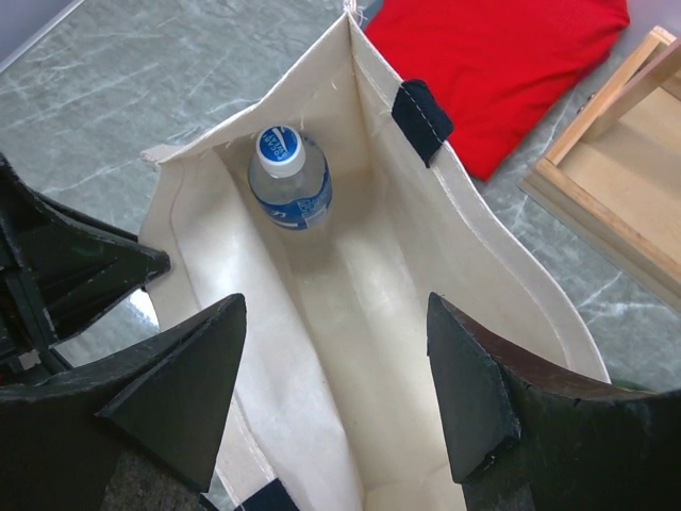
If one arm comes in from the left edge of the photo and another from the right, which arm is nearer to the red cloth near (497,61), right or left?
right
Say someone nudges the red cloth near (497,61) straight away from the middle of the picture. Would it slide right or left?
right
